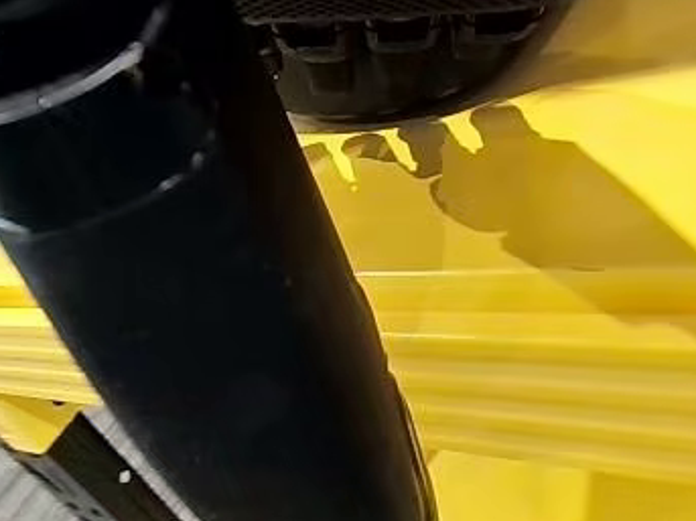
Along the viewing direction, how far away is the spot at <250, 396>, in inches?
2.8 inches
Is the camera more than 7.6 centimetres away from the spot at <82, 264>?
no
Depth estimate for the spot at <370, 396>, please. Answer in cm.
7.8 centimetres
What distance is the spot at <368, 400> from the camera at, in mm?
78 millimetres
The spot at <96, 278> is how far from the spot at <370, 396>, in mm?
36 millimetres
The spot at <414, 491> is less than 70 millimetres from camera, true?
no
